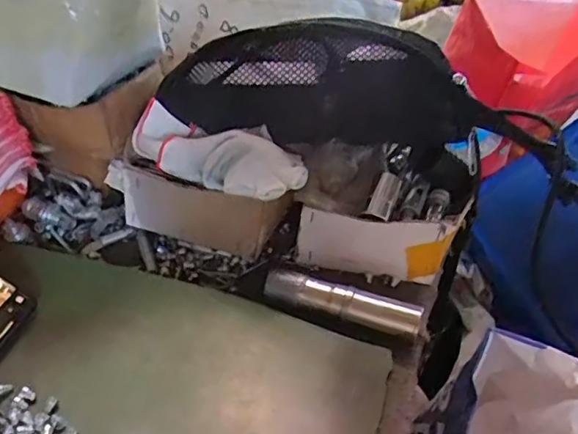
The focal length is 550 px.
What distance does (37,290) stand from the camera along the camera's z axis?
413mm

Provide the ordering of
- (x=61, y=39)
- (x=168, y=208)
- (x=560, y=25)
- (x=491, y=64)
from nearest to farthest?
(x=61, y=39), (x=168, y=208), (x=491, y=64), (x=560, y=25)

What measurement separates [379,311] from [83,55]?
0.296m

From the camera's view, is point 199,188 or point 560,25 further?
point 560,25

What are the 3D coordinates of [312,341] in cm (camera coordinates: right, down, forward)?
(1.7, 9.0, 39.8)

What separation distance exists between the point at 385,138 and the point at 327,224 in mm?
123

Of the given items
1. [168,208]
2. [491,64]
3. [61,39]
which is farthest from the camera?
[491,64]

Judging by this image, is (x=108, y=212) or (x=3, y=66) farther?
(x=108, y=212)

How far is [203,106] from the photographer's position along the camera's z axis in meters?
0.491

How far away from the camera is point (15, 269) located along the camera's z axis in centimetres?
42.7

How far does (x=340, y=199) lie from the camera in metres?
0.451

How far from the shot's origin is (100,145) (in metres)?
0.471

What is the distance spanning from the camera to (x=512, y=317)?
931mm

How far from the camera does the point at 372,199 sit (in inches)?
17.38

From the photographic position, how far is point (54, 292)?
41.4 cm

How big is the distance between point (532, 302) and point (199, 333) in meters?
0.707

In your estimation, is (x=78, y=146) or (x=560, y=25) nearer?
(x=78, y=146)

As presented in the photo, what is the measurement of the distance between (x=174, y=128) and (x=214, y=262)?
0.388 feet

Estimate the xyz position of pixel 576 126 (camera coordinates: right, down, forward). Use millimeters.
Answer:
(522, -165, 1001)

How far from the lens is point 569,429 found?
48.0 centimetres

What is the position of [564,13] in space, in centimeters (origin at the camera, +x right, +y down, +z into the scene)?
(44.6, -32.9, 89.1)

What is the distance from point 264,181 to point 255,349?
0.404 feet

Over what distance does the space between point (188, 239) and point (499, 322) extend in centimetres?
66.3
